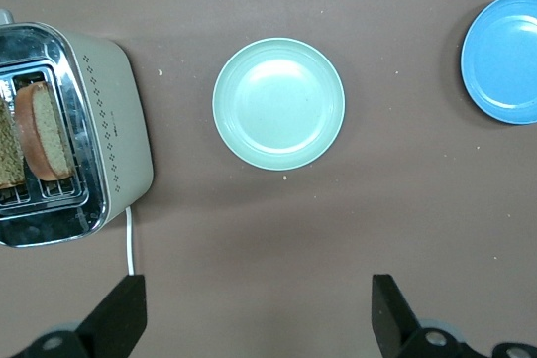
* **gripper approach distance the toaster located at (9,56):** 10 inches
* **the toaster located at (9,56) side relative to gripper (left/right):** left
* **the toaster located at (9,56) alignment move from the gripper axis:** 11 inches to the left, then 5 inches up
